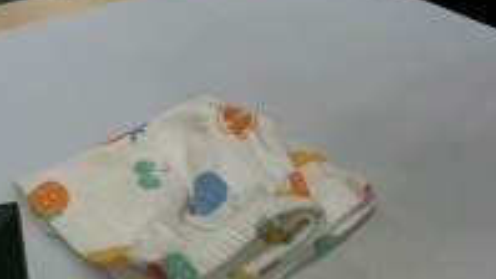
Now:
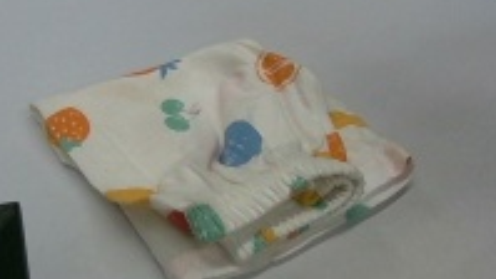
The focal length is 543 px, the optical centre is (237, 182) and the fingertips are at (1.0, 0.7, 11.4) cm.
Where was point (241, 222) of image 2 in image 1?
[212, 266]
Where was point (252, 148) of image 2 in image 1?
[219, 196]
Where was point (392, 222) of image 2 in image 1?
[360, 247]
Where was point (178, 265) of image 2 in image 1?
out of view
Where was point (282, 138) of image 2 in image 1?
[247, 182]
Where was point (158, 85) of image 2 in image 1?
[129, 150]
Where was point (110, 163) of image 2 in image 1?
[90, 227]
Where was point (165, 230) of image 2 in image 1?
out of view
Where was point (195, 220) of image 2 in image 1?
[169, 269]
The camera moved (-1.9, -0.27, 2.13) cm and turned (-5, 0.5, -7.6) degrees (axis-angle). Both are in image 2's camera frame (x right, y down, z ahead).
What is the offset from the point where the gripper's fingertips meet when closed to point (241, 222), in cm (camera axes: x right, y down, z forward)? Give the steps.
Same point in image 1: (212, 266)
Lens distortion: small
Corrected for the turn = (212, 266) rotated by (5, -0.5, 7.6) degrees = (200, 214)
Disparity in x = 200 - 241 = -41 px
Pixels from centre = 200 - 237 = -37 px
Depth = (focal length × move right - pixels from centre × move ahead) / disparity = (543 × (-1.9) - (-37) × 2.13) / (-41) = (-1031.7 - (-78.81)) / (-41) = -952.89 / (-41) = 23.2 cm
Right of the camera = (x - centre x) × depth / focal length = (241 - 237) × 23.2 / 543 = 0.2 cm
Down from the camera = (y - centre y) × depth / focal length = (222 - 182) × 23.2 / 543 = 1.7 cm
From the fingertips = (right, down, depth) - fingertips = (0.2, 1.7, 23.2) - (1.0, 0.7, 11.4) = (-0.8, 1.0, 11.8) cm
If I closed now, would that point be between the fingertips? no
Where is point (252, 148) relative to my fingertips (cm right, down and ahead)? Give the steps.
Same point in image 1: (219, 196)
Lens distortion: small
Corrected for the turn = (219, 196) rotated by (5, -0.5, 7.6) degrees = (216, 146)
Disparity in x = 216 - 252 = -36 px
Pixels from centre = 216 - 237 = -21 px
Depth = (focal length × move right - pixels from centre × move ahead) / disparity = (543 × (-1.9) - (-21) × 2.13) / (-36) = (-1031.7 - (-44.73)) / (-36) = -986.97 / (-36) = 27.4 cm
Right of the camera = (x - centre x) × depth / focal length = (252 - 237) × 27.4 / 543 = 0.8 cm
Down from the camera = (y - centre y) × depth / focal length = (148 - 182) × 27.4 / 543 = -1.7 cm
From the fingertips = (right, down, depth) - fingertips = (0.8, -1.7, 27.4) - (1.0, 0.7, 11.4) = (-0.2, -2.4, 16.0) cm
If I closed now, would that point be between the fingertips? no
